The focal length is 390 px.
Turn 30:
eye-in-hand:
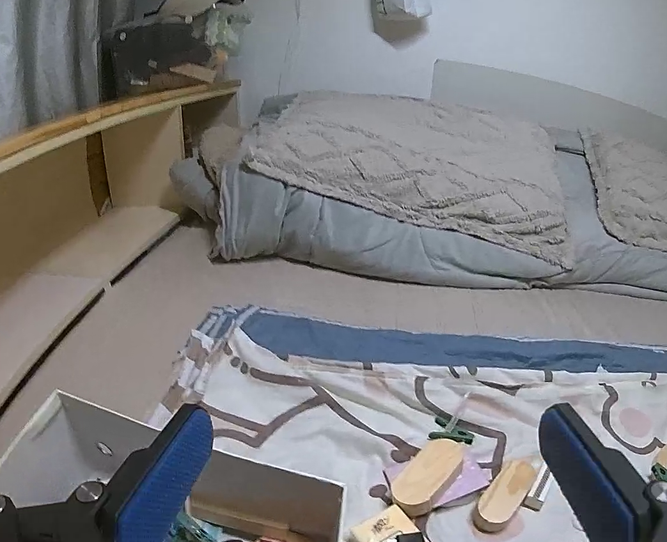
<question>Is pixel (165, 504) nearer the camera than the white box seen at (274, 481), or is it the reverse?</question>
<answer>pixel (165, 504)</answer>
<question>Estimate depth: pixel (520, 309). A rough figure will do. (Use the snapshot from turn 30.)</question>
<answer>approximately 66 cm</answer>
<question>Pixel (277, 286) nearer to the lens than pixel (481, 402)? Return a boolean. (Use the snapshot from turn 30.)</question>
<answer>false</answer>
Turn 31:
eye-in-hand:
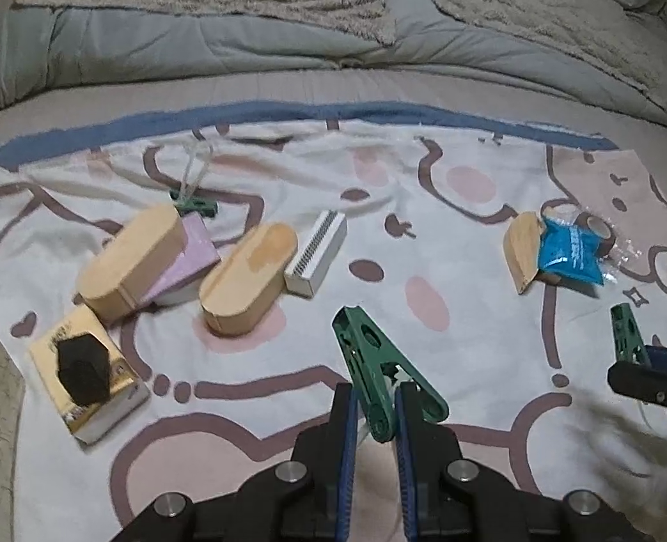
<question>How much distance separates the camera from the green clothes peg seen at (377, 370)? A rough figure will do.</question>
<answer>approximately 13 cm</answer>
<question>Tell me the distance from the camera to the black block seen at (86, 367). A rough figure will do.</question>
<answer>approximately 17 cm</answer>
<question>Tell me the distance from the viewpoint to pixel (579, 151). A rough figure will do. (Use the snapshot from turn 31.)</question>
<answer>approximately 44 cm</answer>
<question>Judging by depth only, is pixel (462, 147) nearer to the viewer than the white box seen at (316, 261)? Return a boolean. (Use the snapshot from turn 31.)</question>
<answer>false</answer>
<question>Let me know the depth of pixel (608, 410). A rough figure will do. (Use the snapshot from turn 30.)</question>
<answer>approximately 40 cm</answer>
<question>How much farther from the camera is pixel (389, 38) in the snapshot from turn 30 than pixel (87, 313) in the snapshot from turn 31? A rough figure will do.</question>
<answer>74 cm</answer>
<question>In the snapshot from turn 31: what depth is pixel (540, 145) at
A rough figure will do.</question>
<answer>approximately 41 cm</answer>
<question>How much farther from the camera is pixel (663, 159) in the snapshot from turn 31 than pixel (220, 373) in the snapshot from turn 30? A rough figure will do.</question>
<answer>12 cm</answer>
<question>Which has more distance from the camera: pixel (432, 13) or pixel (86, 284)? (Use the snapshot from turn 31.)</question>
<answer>pixel (432, 13)</answer>
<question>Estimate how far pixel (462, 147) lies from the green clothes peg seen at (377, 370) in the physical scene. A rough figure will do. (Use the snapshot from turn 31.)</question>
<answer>approximately 33 cm</answer>
